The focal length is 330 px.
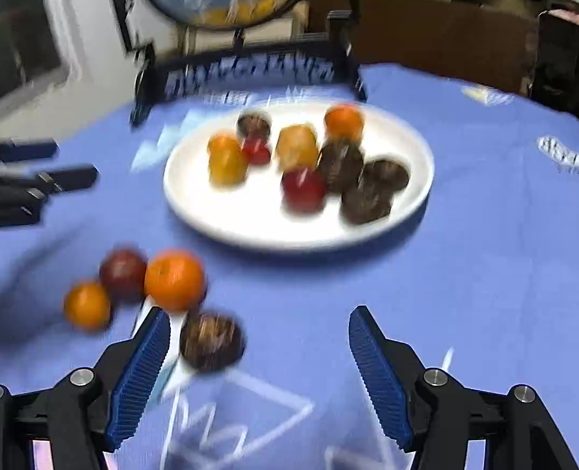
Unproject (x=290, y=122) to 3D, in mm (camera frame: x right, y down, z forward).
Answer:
(3, -138, 391)

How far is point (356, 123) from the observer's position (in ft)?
1.112

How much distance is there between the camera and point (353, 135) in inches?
13.54

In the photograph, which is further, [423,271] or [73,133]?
[73,133]

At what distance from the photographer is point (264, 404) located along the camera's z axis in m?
0.172

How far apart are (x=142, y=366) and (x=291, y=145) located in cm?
25.3

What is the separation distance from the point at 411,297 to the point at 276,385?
108 millimetres

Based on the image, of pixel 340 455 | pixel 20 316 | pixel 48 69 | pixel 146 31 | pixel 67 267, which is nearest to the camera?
pixel 340 455

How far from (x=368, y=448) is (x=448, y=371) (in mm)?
67

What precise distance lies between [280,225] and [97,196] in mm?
236

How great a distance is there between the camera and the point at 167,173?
0.288 meters

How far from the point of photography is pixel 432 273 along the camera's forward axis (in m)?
0.229

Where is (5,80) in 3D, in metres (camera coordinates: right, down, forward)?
(-1.131, -0.627, 0.846)

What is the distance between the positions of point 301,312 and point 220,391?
0.243ft

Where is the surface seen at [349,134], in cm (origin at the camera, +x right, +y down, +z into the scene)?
(6.6, -10.8, 34.2)

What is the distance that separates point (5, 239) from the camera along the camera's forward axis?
29.8 centimetres

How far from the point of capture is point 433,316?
0.665 ft

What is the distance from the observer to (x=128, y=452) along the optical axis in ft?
0.477

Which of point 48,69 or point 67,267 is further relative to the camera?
point 48,69

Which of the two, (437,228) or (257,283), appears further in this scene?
(437,228)

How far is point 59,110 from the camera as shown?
104.6cm

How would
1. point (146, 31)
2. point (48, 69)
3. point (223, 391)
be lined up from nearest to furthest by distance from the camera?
point (223, 391)
point (48, 69)
point (146, 31)

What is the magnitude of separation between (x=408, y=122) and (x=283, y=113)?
170 mm
